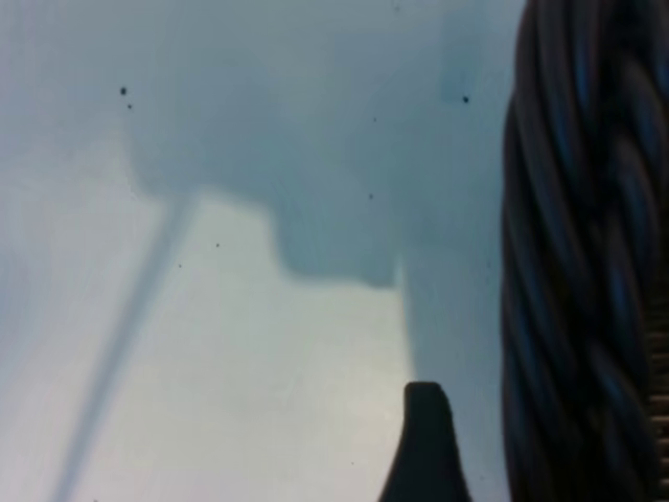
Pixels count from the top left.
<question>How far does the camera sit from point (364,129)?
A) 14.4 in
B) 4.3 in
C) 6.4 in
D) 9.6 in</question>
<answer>C</answer>
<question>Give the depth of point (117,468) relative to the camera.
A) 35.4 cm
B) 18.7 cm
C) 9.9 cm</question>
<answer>B</answer>
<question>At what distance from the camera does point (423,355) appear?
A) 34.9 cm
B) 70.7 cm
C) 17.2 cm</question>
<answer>C</answer>
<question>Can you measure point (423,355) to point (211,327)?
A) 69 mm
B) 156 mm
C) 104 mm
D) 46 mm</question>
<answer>A</answer>
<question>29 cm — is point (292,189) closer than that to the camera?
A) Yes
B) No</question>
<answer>A</answer>
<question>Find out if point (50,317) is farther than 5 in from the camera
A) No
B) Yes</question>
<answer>B</answer>
